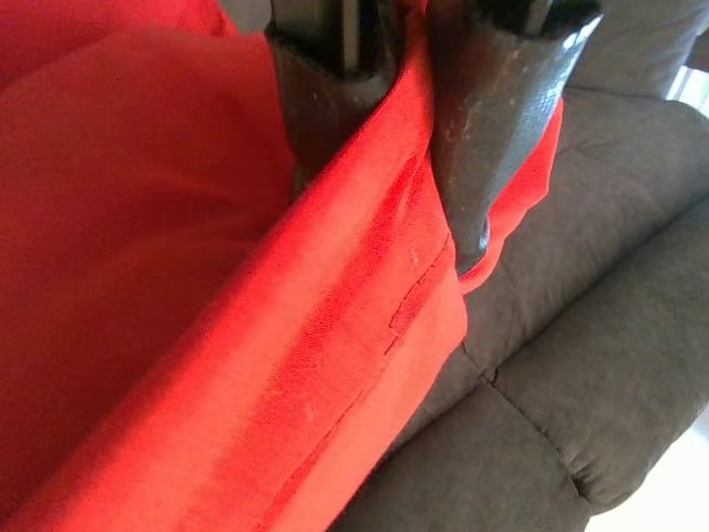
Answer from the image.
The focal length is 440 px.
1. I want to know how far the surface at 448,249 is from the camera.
6.9 centimetres
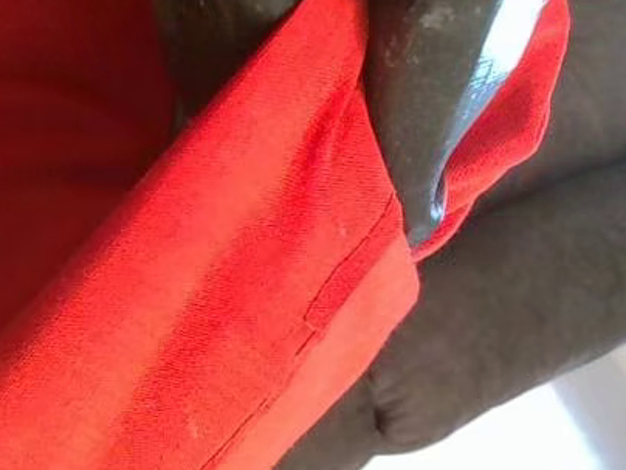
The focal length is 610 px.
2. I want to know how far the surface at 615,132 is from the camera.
84.7 centimetres
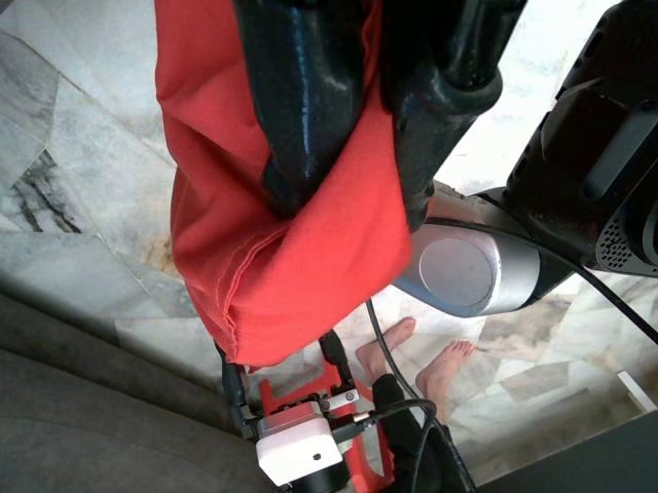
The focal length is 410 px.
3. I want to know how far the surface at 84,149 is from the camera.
83.5 centimetres
